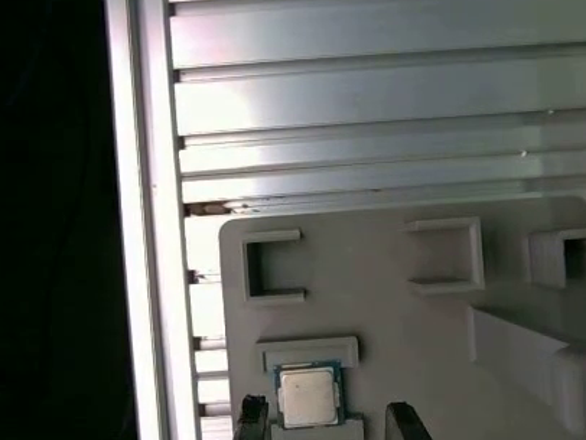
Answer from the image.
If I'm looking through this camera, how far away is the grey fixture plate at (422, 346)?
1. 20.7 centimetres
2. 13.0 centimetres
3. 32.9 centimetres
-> 3
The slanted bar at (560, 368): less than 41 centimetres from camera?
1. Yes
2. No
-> 1
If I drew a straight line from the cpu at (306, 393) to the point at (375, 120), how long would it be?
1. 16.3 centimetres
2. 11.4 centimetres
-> 1
